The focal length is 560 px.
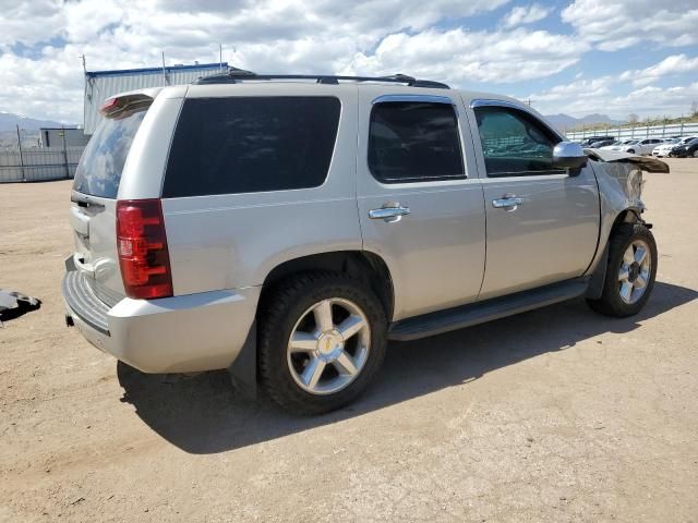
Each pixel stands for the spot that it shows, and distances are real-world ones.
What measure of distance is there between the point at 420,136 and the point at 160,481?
2.52 meters

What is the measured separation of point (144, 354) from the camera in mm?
2764

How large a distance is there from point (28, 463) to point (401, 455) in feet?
6.30

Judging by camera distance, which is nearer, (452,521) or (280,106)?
(452,521)

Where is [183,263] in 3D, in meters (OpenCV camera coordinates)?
(-0.81, 0.01, 2.73)

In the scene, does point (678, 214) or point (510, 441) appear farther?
point (678, 214)

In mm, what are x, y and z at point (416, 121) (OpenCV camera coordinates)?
(438, -916, 3646)

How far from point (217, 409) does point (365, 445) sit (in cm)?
100

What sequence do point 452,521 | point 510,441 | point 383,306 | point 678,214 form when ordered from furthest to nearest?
point 678,214 > point 383,306 > point 510,441 > point 452,521

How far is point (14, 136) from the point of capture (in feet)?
93.6

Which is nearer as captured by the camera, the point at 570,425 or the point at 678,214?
the point at 570,425

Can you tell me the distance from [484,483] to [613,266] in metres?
2.82

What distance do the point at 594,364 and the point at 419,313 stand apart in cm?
136

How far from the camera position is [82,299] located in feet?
10.8

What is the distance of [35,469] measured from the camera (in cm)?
282

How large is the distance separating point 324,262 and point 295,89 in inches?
39.9

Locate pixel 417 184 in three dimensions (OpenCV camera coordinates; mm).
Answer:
(430, -485, 3518)

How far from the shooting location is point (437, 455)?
2865 mm

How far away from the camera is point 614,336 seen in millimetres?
4543

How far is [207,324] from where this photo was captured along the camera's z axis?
112 inches

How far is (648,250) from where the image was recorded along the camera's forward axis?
5.03 m

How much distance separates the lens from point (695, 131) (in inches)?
2334

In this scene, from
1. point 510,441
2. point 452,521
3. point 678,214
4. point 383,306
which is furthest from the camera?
point 678,214
